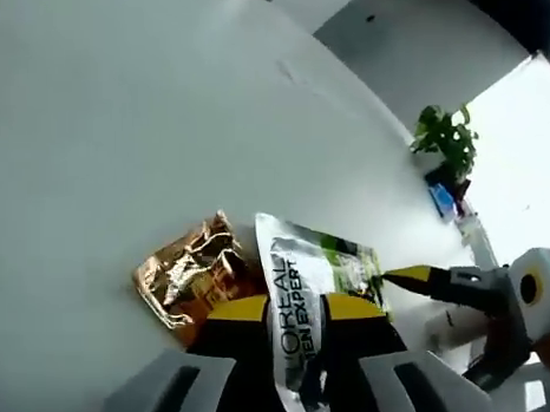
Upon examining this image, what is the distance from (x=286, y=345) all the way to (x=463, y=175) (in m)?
1.080

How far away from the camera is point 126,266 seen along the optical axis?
89 millimetres

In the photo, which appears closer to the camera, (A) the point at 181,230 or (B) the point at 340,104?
(A) the point at 181,230

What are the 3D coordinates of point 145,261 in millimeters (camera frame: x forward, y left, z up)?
(96, 56, -25)

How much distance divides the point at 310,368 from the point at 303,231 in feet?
0.292

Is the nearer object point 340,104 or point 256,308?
point 256,308

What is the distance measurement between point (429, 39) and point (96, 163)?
318.7cm

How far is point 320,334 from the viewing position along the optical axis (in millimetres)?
125

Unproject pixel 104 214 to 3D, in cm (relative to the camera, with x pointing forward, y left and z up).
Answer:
(9.1, 7.5, -0.6)

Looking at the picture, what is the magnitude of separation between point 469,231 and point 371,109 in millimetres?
1148

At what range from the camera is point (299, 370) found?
0.343 feet

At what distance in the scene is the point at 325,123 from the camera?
1.096ft

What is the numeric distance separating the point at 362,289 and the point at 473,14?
337.0 centimetres

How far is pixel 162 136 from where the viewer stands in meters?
0.132

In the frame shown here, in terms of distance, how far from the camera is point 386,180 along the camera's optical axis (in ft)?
1.380

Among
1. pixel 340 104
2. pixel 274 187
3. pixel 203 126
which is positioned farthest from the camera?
pixel 340 104

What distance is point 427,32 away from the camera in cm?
195.2

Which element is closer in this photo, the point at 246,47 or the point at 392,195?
the point at 246,47

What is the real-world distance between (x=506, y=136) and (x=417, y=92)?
1.108m

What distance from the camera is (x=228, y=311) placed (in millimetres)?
93

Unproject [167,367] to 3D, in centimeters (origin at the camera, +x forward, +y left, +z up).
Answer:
(5.6, 3.2, -4.7)

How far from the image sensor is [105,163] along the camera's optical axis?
100 mm

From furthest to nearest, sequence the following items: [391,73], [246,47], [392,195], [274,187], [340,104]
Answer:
[391,73]
[340,104]
[392,195]
[246,47]
[274,187]
